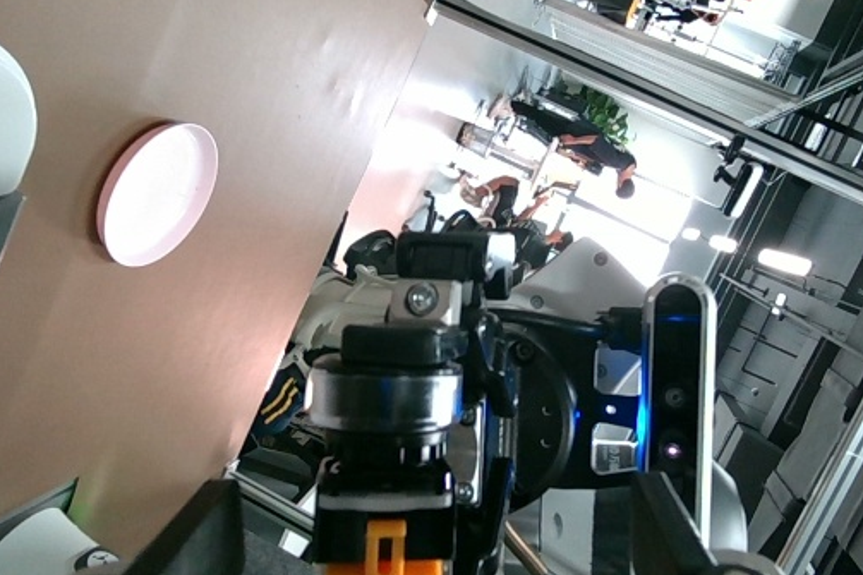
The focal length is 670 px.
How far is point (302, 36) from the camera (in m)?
0.975
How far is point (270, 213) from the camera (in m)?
1.139
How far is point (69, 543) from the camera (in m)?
0.821
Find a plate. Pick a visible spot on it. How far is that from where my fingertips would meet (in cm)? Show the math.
Where the fingertips would meet: pixel (441, 490), depth ≈ 16.4 cm
Plate: pixel (158, 187), depth ≈ 80.1 cm
Forward = object depth − fingertip depth = 80.1 − 16.4 = 63.7 cm
Right of the fingertips ≈ -38.2 cm
Down from the fingertips ≈ -12.4 cm
Distance = √(forward² + right² + down²) = √(63.7² + (-38.2)² + (-12.4)²) = 75.3 cm
